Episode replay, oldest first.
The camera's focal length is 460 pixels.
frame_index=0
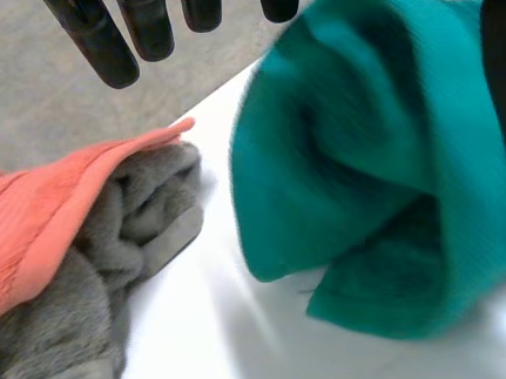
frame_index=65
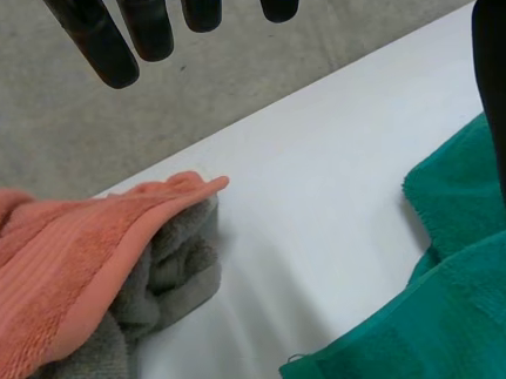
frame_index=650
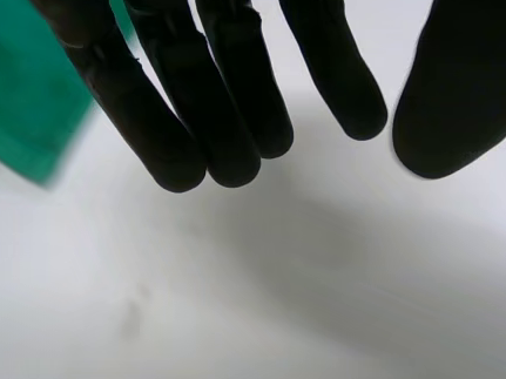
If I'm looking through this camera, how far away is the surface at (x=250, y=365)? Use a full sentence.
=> Along the camera's viewing axis, the surface at (x=250, y=365) is 20 cm out.
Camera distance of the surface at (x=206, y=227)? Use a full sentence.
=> Measured from the camera, the surface at (x=206, y=227) is 23 cm away.
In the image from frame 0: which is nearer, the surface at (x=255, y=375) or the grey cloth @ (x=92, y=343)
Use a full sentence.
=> Depth-wise, of the surface at (x=255, y=375) and the grey cloth @ (x=92, y=343), the nearer is the surface at (x=255, y=375).
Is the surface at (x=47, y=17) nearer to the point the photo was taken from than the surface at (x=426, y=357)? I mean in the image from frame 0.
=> no
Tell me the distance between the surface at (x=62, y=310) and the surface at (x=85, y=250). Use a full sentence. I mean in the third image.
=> The straight-line distance between the surface at (x=62, y=310) and the surface at (x=85, y=250) is 3 cm.
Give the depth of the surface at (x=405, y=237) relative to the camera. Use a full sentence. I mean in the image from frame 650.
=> By my estimate, the surface at (x=405, y=237) is 18 cm from the camera.
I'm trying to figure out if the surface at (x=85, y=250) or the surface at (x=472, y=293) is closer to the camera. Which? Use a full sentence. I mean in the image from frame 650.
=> Of the surface at (x=85, y=250) and the surface at (x=472, y=293), the camera is closer to the surface at (x=472, y=293).
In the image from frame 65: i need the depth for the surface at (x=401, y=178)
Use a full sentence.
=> The surface at (x=401, y=178) appears at a camera distance of 38 cm.
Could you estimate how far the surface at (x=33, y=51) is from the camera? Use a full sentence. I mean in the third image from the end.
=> The surface at (x=33, y=51) is at a depth of 59 cm.
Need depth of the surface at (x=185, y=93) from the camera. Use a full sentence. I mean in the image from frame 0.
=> The camera is separated from the surface at (x=185, y=93) by 66 cm.
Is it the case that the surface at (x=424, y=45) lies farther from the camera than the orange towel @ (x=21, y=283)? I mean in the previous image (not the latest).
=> yes
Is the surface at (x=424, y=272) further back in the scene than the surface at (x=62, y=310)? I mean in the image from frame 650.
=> no
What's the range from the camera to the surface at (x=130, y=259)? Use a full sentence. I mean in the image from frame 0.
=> The distance between the lens and the surface at (x=130, y=259) is 31 cm.
